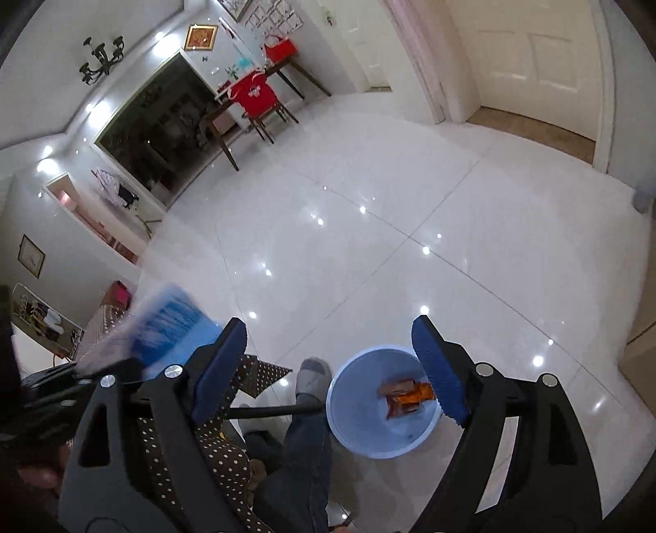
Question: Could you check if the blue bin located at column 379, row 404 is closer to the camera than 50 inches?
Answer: Yes

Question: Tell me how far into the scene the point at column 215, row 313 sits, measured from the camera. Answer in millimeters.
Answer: ~1371 millimeters

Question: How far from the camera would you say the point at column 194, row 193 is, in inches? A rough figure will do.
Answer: ~130 inches

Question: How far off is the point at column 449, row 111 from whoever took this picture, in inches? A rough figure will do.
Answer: ~48 inches

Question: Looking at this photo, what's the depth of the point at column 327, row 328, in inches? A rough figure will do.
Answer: ~37 inches

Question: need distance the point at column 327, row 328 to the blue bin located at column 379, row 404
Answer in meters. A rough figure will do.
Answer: ~0.39 meters

